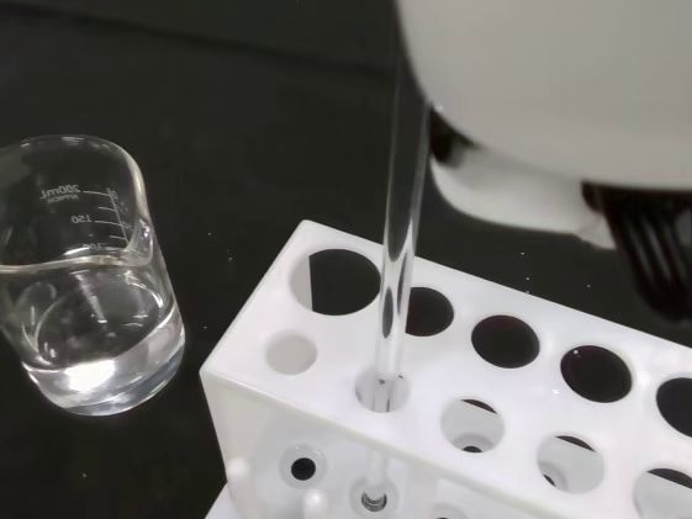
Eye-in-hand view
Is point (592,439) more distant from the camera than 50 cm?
no
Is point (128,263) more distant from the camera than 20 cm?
yes
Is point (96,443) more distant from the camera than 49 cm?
no
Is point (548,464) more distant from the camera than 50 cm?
no
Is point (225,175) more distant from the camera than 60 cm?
no
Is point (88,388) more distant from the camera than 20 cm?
yes
